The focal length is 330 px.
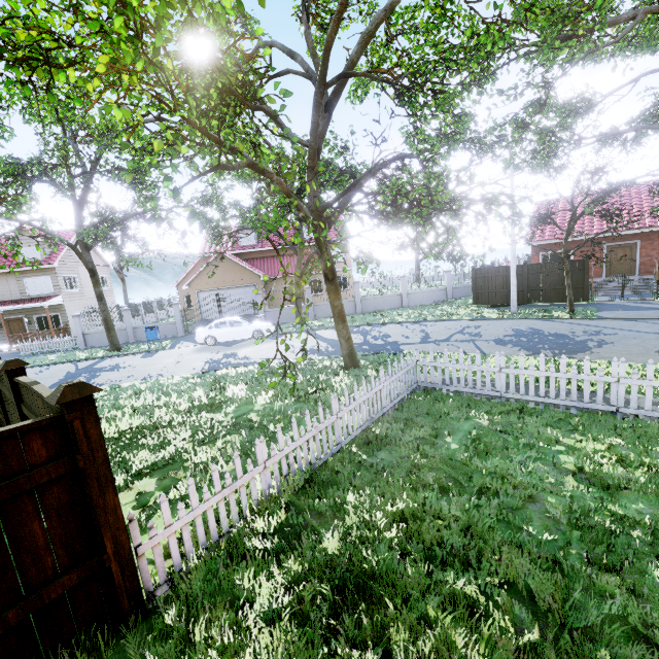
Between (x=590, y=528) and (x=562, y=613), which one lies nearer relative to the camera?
(x=562, y=613)

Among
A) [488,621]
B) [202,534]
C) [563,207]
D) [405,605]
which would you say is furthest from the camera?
[563,207]

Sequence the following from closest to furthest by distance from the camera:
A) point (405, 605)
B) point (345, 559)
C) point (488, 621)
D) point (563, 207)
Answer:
point (488, 621), point (405, 605), point (345, 559), point (563, 207)

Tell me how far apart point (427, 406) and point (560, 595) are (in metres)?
4.50

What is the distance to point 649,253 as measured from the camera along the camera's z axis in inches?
809

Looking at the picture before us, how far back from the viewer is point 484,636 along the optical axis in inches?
110

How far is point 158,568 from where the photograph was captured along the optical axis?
11.7ft

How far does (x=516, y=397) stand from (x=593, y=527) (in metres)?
3.71

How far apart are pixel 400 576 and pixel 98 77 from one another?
286 inches

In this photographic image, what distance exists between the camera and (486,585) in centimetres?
334

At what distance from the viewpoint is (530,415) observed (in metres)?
6.79

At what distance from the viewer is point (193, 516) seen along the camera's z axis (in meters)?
3.85

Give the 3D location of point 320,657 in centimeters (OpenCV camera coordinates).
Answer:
(-7, 275, 276)

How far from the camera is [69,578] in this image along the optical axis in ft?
9.60

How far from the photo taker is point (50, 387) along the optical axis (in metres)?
14.1

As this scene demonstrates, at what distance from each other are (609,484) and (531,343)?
9.03 metres

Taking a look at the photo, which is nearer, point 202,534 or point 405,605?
point 405,605

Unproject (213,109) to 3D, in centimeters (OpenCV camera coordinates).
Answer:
(-322, -612, 917)

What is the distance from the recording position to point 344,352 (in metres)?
11.3

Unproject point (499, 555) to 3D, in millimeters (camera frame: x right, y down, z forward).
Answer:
(1754, 2326, 3391)

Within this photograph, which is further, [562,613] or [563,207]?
[563,207]

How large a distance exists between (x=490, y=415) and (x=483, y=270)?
17.0 meters

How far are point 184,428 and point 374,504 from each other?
505 cm
